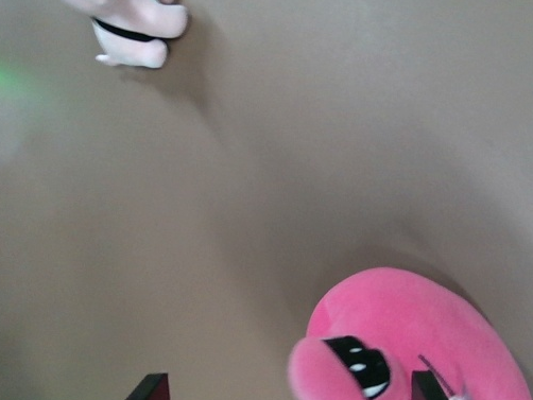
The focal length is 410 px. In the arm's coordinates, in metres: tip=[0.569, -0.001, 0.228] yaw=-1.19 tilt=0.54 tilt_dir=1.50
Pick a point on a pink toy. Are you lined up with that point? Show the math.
Pink toy: pixel (384, 325)
Spot straight below the gripper: (343, 355)
Gap right in the picture ≈ 0.005 m
Gap up in the picture ≈ 0.009 m
Picture right, in the arm's axes = (cos(yaw), sin(yaw)) = (cos(-1.19), sin(-1.19)) = (0.372, -0.928)
Picture up, in the arm's axes = (-sin(yaw), cos(yaw)) = (0.928, 0.372)
Move = gap right * picture right + gap up * picture up = 0.005 * (0.372, -0.928) + 0.009 * (0.928, 0.372) = (0.010, -0.001) m
New position = tip + move = (0.569, -0.001) + (0.010, -0.001) = (0.579, -0.002) m
Length of the move = sqrt(0.010^2 + (-0.001)^2) = 0.010 m
Lined up (within 0.02 m)? 0.010 < 0.02, so yes
